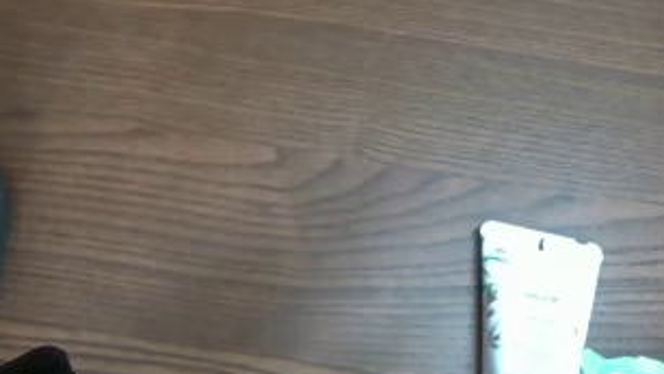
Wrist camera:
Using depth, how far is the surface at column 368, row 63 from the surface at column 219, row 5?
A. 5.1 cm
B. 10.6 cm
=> B
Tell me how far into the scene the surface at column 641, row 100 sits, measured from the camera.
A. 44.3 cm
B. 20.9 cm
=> A
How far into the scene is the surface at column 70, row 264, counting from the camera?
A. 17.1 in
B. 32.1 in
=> A
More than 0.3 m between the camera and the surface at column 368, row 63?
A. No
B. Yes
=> B
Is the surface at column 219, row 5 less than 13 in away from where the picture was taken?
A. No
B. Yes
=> A
